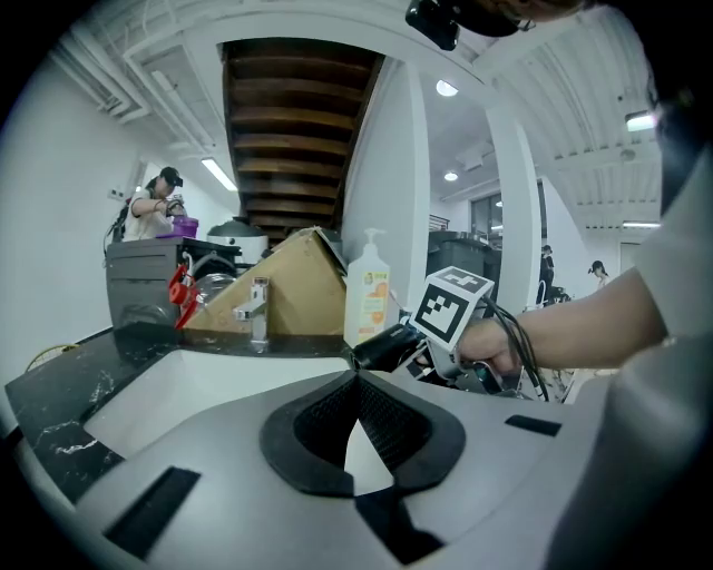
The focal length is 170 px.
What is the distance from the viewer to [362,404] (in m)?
0.09

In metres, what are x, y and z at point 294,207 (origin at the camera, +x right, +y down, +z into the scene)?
(-0.811, -1.047, 2.037)

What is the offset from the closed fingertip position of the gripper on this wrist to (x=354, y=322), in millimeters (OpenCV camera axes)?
(-11, 37, 303)

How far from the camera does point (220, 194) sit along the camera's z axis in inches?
107.74

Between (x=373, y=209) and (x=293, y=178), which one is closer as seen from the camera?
(x=373, y=209)

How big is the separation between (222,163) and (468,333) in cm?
367.4

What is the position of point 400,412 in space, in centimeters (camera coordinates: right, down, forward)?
(2.1, 5.9, 6.7)

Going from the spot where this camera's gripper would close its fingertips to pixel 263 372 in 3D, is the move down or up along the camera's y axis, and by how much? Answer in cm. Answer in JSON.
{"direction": "down", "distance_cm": 12.0}

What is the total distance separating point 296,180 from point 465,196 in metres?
4.87

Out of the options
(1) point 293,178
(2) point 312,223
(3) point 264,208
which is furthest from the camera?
(2) point 312,223

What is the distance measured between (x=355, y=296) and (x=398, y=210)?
2.360 ft

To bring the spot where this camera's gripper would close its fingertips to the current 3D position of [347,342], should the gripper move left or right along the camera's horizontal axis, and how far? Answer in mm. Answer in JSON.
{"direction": "left", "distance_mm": 32}

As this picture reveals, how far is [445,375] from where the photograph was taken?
0.561ft

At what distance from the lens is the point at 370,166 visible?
1.34 metres

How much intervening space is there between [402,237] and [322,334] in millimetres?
654

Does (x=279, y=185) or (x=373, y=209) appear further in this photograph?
(x=279, y=185)

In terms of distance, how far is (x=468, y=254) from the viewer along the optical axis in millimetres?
936

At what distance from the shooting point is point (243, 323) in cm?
42.7

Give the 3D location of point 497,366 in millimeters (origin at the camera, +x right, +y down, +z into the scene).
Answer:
(163, 93, 149)

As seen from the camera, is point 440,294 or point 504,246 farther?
point 504,246

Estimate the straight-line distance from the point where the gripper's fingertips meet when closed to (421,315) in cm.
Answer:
11.0

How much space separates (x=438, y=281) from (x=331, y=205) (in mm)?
2297

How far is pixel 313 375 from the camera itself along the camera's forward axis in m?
0.30

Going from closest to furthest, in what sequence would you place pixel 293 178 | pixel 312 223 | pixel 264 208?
pixel 293 178 → pixel 264 208 → pixel 312 223

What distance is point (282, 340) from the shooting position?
0.43 m

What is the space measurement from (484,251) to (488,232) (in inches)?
179.29

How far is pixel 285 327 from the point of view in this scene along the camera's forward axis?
46.3cm
